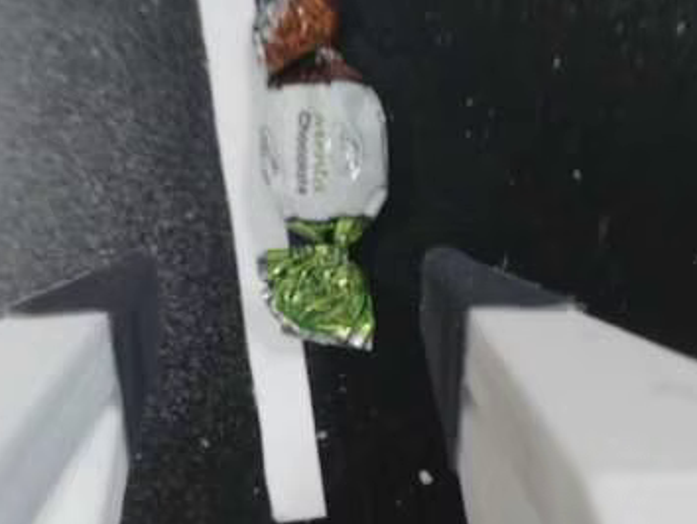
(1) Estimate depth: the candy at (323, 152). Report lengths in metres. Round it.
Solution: 0.20
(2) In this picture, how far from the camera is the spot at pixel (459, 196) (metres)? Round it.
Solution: 0.21
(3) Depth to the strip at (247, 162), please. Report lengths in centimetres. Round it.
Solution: 21
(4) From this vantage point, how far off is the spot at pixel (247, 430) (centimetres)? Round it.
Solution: 21
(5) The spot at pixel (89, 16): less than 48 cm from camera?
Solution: yes
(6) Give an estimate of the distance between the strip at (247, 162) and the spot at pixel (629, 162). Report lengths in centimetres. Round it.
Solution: 6
